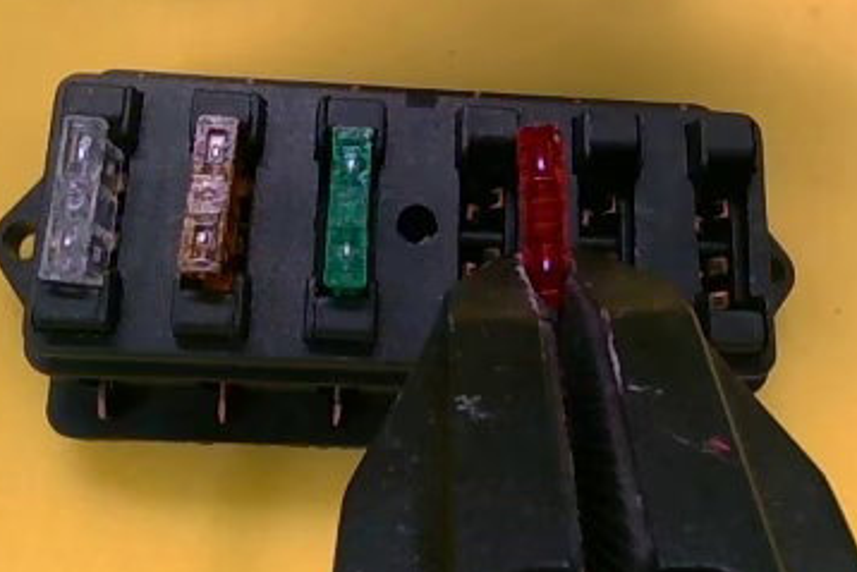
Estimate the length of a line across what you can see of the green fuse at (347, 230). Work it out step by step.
True size ~ 2.0 cm
Opposite edges: (344, 295), (352, 128)
Apparent size = sqrt((352 - 344)**2 + (295 - 128)**2) = 167 px
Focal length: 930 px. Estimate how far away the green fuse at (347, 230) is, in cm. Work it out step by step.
Depth = focal length * true size / apparent size = 930 * 2.0 / 167 = 11.1 cm
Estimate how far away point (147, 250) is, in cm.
11.0
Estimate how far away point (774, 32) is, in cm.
15.5
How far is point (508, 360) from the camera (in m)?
0.071
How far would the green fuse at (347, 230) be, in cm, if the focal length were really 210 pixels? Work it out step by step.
Depth = focal length * true size / apparent size = 210 * 2.0 / 167 = 2.5 cm
